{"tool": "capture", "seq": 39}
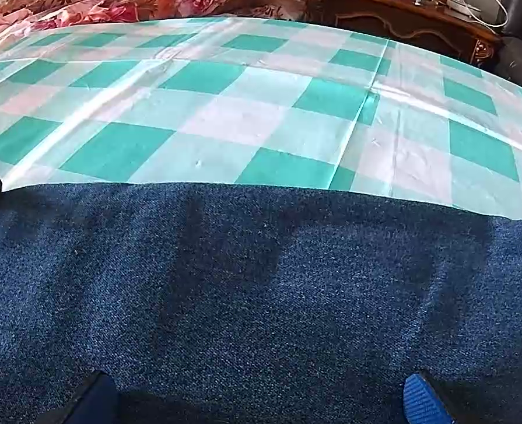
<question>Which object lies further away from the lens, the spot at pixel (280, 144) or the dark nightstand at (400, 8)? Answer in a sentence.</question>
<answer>Between the spot at pixel (280, 144) and the dark nightstand at (400, 8), the more distant from the lens is the dark nightstand at (400, 8).</answer>
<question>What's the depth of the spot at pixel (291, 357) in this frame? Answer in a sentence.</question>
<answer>In this image, the depth of the spot at pixel (291, 357) is roughly 0.112 m.</answer>
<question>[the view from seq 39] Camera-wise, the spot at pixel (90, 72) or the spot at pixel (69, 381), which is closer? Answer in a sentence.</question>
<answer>Measured from the camera, the closer of the spot at pixel (90, 72) and the spot at pixel (69, 381) is the spot at pixel (69, 381).</answer>
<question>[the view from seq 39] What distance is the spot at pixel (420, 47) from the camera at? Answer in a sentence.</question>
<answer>From where the picture was taken, the spot at pixel (420, 47) is about 0.873 m away.</answer>
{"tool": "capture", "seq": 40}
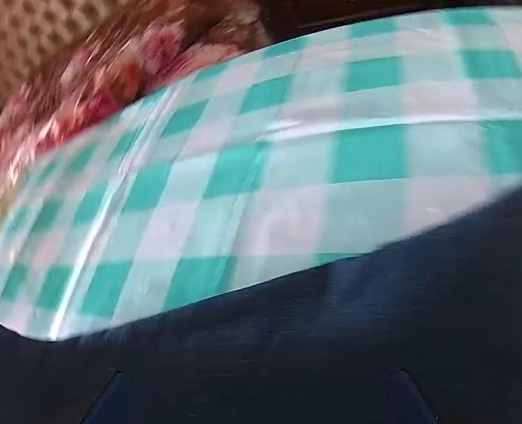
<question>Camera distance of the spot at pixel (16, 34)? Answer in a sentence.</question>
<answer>The photo places the spot at pixel (16, 34) at a depth of 1.388 m.</answer>
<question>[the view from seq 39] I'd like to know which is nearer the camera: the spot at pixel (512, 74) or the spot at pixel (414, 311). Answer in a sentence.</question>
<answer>Depth-wise, of the spot at pixel (512, 74) and the spot at pixel (414, 311), the nearer is the spot at pixel (414, 311).</answer>
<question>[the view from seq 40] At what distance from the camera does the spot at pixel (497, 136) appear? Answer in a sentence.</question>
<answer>Seen from the camera, the spot at pixel (497, 136) lies at a depth of 0.210 m.</answer>
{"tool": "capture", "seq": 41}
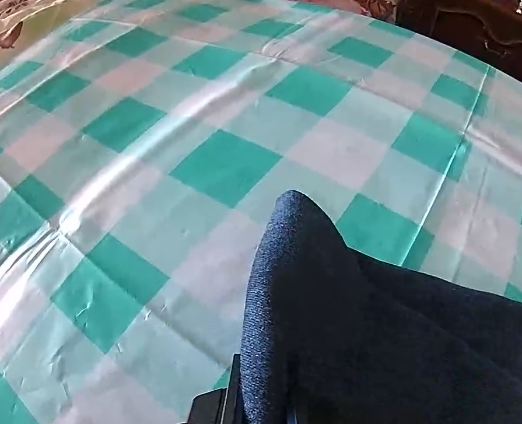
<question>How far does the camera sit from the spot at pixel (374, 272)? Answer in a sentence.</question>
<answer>The spot at pixel (374, 272) sits 0.178 m from the camera.</answer>
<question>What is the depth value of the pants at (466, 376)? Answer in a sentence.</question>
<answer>The camera sees the pants at (466, 376) at a depth of 0.137 m.</answer>
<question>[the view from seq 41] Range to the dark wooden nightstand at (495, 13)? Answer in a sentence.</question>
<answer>Measured from the camera, the dark wooden nightstand at (495, 13) is 0.692 m away.</answer>
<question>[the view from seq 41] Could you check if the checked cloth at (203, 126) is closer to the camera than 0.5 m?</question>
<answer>yes</answer>
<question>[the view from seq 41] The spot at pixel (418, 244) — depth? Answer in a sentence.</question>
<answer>The spot at pixel (418, 244) sits 0.201 m from the camera.</answer>
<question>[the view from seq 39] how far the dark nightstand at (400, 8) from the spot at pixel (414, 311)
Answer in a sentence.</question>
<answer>The dark nightstand at (400, 8) and the spot at pixel (414, 311) are 0.984 m apart.</answer>
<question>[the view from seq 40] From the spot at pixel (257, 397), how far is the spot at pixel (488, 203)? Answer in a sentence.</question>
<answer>The segment joining the spot at pixel (257, 397) and the spot at pixel (488, 203) has a length of 0.157 m.</answer>
